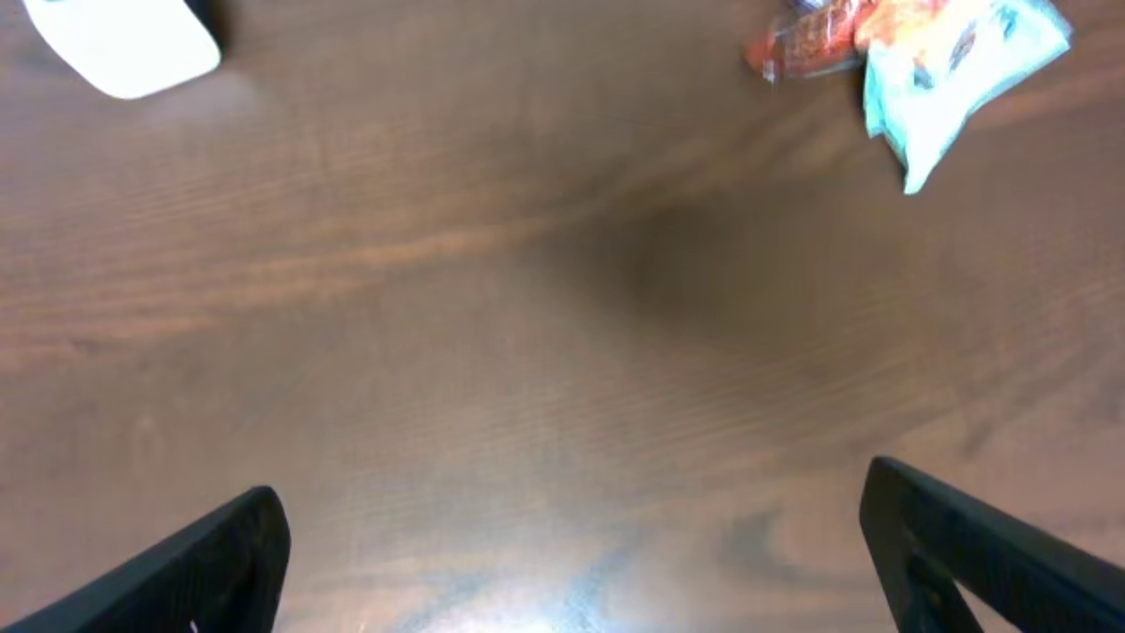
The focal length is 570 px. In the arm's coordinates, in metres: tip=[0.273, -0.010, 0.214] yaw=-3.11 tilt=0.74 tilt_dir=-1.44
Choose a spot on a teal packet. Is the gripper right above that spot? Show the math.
Teal packet: pixel (923, 99)
Going straight down, the gripper lands at: (596, 502)
Error right in the picture ≈ 0.184 m
Error up in the picture ≈ 0.210 m
Picture right, in the arm's axes = (cos(yaw), sin(yaw)) = (cos(-3.11), sin(-3.11)) = (-1.000, -0.032)
Picture up, in the arm's axes = (-sin(yaw), cos(yaw)) = (0.032, -1.000)
Move = error right × picture right + error up × picture up = 0.184 × (-1.000, -0.032) + 0.210 × (0.032, -1.000) = (-0.177, -0.216) m
Goal = tip + move = (0.273, -0.010) + (-0.177, -0.216) = (0.096, -0.226) m
Distance to move = √((-0.177)² + (-0.216)²) = 0.279 m
Lined up (within 0.02 m)? 0.279 ≥ 0.02, so no
